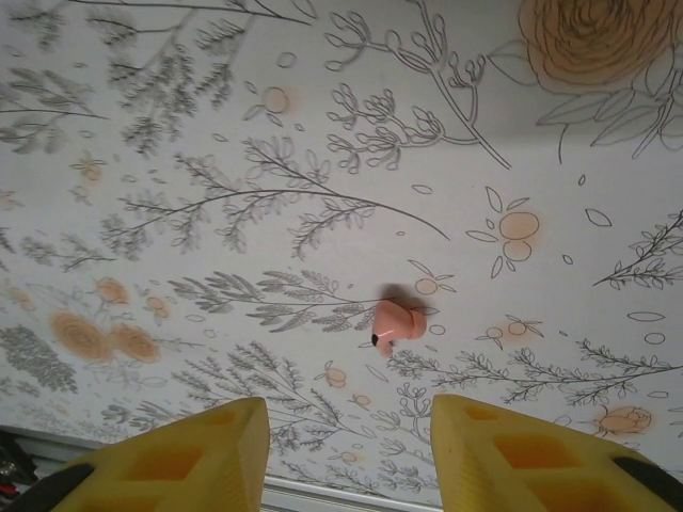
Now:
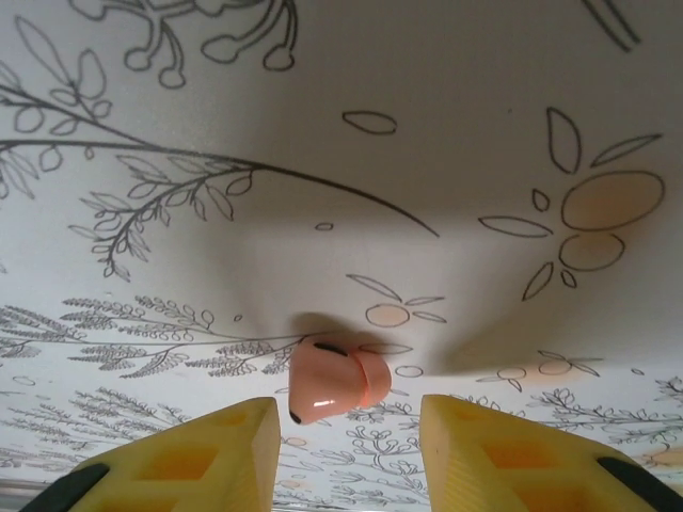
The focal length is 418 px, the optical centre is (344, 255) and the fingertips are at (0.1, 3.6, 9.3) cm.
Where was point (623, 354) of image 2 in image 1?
[551, 319]
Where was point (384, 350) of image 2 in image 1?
[424, 311]
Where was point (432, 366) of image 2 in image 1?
[450, 325]
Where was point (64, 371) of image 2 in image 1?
[238, 326]
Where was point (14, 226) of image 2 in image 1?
[263, 228]
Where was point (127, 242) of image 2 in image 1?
[310, 238]
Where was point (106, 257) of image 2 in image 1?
[297, 246]
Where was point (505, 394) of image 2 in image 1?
[493, 351]
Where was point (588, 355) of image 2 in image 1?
[533, 319]
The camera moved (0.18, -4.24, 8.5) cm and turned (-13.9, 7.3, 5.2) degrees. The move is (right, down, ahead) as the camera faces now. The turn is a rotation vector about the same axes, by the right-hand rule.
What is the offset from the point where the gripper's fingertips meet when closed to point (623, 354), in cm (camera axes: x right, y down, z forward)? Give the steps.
Same point in image 1: (551, 319)
Lens distortion: small
With the camera's turn undone = (551, 319) rotated by (13.9, -7.3, -5.2) degrees = (488, 201)
Shift in y = 201 - 354 = -153 px
Pixels from centre = 201 - 255 = -54 px
Depth = (focal length * move down - pixels from centre * move ahead) / shift = (418 * (-4.24) - (-54) * 8.5) / (-153) = (-1772.32 - (-459)) / (-153) = -1313.32 / (-153) = 8.6 cm
Right of the camera = (x - centre x) * depth / focal length = (623 - 344) * 8.6 / 418 = 5.7 cm
Down from the camera = (y - centre y) * depth / focal length = (354 - 255) * 8.6 / 418 = 2.0 cm
Offset = (right, down, depth) - fingertips = (5.7, 2.0, 8.6) - (0.1, 3.6, 9.3) = (5.6, -1.6, -0.7) cm
Between the fingers? no
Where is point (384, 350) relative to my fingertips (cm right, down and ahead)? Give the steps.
Same point in image 1: (424, 311)
Lens distortion: small
With the camera's turn undone = (424, 311) rotated by (13.9, -7.3, -5.2) degrees = (370, 204)
Shift in y = 204 - 350 = -146 px
Pixels from centre = 204 - 255 = -51 px
Depth = (focal length * move down - pixels from centre * move ahead) / shift = (418 * (-4.24) - (-51) * 8.5) / (-146) = (-1772.32 - (-433.5)) / (-146) = -1338.82 / (-146) = 9.2 cm
Right of the camera = (x - centre x) * depth / focal length = (384 - 344) * 9.2 / 418 = 0.9 cm
Down from the camera = (y - centre y) * depth / focal length = (350 - 255) * 9.2 / 418 = 2.1 cm
Offset = (right, down, depth) - fingertips = (0.9, 2.1, 9.2) - (0.1, 3.6, 9.3) = (0.8, -1.5, -0.1) cm
Between the fingers? maybe
